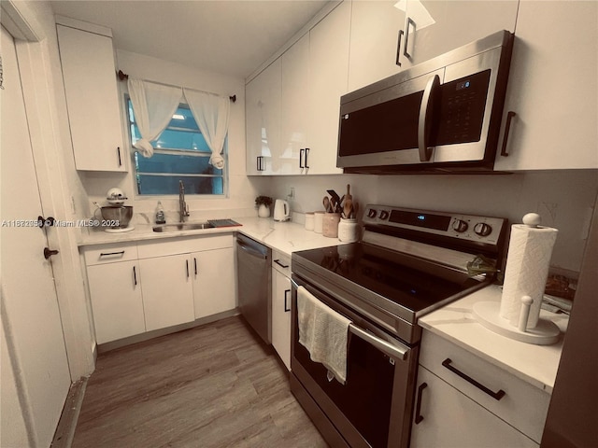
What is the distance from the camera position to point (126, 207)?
206 centimetres

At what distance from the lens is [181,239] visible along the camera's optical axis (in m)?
2.07

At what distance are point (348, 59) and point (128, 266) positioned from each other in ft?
6.84

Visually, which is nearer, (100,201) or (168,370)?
(168,370)

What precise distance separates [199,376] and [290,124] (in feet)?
6.47

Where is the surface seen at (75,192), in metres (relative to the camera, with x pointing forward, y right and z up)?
(1.75, -1.59, 0.22)

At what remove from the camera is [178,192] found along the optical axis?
2645 millimetres

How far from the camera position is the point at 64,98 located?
180 cm

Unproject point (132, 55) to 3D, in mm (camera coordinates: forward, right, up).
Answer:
(2260, -1522, 1539)

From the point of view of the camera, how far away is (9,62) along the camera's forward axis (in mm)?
1176

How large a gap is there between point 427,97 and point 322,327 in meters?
1.03

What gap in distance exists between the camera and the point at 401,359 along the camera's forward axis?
821mm

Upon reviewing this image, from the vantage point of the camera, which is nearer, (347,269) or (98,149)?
(347,269)

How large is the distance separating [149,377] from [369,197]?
197cm

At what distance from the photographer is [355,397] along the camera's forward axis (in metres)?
1.06

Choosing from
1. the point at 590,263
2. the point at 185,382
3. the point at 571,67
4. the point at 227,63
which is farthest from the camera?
the point at 227,63

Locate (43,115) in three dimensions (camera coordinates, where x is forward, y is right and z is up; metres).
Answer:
(1.37, -1.41, 0.60)

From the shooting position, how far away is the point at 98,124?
1.92m

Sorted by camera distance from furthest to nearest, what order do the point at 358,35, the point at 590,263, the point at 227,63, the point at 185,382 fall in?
the point at 227,63
the point at 185,382
the point at 358,35
the point at 590,263

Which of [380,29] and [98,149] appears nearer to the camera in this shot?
[380,29]

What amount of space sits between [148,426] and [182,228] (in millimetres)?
1610

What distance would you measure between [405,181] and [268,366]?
1.60 meters

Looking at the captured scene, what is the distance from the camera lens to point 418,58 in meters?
1.06
